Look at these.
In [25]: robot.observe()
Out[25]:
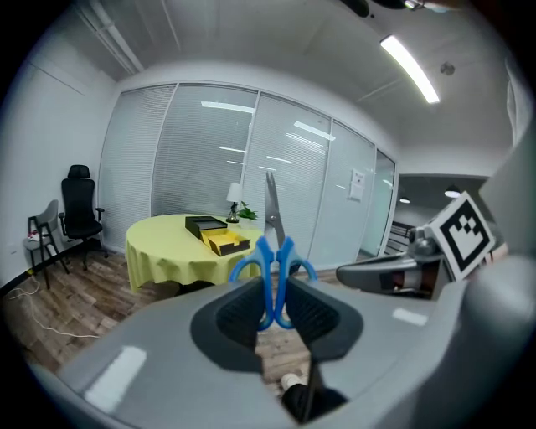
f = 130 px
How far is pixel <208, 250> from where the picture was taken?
57.3 cm
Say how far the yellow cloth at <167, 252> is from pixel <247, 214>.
65.5 cm
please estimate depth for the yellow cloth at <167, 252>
45.5 cm
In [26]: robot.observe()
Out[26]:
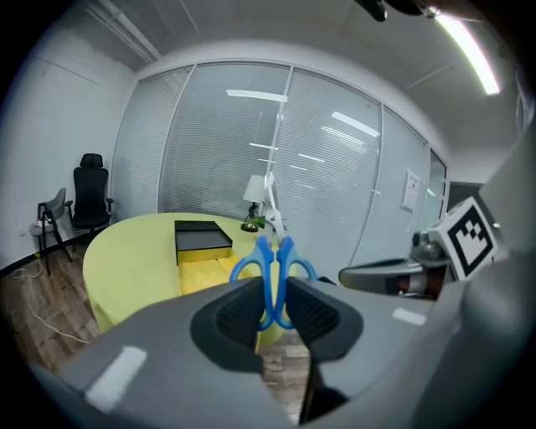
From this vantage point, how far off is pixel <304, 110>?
95.1 cm
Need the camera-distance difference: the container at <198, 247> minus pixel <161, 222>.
-23.2 cm
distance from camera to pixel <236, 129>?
97.9 cm
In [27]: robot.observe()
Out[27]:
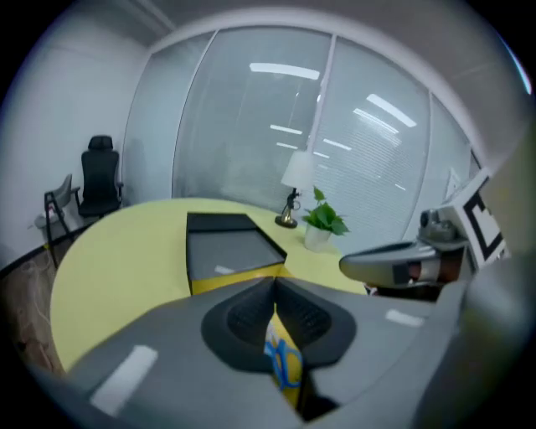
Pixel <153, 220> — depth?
37.6 cm
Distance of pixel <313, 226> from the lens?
44.3 cm
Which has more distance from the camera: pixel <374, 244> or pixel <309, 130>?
pixel <374, 244>
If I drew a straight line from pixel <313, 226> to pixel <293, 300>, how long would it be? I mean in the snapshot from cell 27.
39.2 cm
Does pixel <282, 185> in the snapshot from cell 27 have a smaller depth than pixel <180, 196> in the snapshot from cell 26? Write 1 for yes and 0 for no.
1
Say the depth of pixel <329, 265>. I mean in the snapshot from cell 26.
121.8 cm
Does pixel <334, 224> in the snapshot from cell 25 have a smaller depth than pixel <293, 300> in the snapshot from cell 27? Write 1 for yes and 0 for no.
0
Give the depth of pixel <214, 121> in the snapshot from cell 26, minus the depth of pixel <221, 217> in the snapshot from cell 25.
-38.4 cm
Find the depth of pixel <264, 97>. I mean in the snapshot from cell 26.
92.5 cm
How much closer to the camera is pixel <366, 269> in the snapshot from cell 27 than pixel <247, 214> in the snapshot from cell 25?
92.7 cm
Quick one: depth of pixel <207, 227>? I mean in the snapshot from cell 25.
72.0 cm
